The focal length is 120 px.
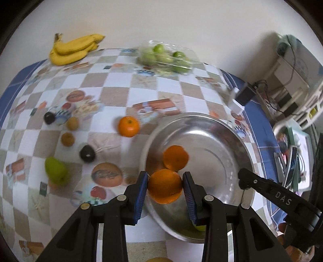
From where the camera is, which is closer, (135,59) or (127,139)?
(127,139)

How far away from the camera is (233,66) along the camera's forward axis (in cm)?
44.4

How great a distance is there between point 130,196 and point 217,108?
1.055ft

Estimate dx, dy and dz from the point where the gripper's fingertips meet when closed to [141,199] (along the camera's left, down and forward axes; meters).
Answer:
(0.017, 0.008, -0.046)

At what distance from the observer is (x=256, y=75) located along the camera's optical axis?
1.535 feet

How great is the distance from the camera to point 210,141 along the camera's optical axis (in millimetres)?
251

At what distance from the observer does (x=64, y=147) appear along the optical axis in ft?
0.567

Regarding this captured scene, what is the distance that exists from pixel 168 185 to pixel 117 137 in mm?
139

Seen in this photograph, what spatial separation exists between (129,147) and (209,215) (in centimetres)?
17.1

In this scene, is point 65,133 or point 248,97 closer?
point 65,133

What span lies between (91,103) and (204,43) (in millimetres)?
471

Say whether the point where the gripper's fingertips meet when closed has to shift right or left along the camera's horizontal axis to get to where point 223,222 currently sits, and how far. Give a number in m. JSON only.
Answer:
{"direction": "right", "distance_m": 0.034}

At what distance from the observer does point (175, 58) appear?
0.287m

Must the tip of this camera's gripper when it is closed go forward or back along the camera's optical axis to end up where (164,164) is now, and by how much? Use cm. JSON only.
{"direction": "forward", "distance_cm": 6.2}

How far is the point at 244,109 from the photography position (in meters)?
0.361

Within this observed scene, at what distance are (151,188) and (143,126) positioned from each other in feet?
0.463

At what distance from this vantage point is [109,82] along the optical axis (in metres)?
0.261

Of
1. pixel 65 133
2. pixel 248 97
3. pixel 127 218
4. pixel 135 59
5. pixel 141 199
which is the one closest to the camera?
pixel 127 218

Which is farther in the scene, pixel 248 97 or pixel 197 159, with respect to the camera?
pixel 248 97

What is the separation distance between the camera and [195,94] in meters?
0.315

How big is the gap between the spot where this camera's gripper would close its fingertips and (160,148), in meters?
0.082

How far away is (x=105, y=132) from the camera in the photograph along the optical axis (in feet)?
0.677

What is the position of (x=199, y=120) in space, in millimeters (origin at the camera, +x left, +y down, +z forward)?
(-71, -43, 237)

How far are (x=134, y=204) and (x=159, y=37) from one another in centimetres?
51.1

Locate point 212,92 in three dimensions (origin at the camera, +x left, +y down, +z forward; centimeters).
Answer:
(-15.0, -15.4, 34.3)

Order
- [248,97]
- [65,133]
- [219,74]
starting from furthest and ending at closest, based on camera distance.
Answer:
[219,74], [248,97], [65,133]

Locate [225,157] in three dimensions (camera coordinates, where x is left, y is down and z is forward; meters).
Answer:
(-0.135, 0.033, 0.245)
